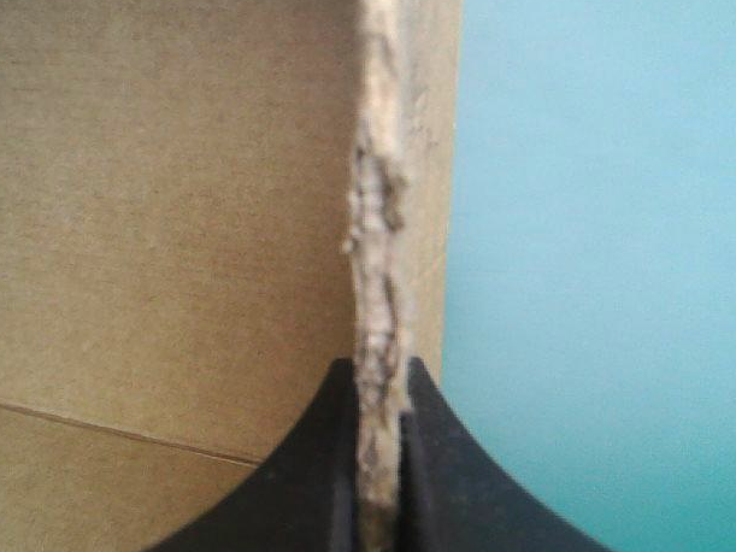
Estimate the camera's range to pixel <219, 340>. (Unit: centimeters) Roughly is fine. About 20 cm from the camera.
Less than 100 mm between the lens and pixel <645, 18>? nope
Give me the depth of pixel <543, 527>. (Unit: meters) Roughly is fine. It's about 0.07 m away.
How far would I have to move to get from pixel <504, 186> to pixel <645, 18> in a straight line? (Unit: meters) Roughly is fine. About 0.10 m.
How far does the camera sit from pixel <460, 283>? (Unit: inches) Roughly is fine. It's about 11 in away.
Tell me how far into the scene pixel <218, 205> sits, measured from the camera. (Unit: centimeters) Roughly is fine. 19 cm or so.
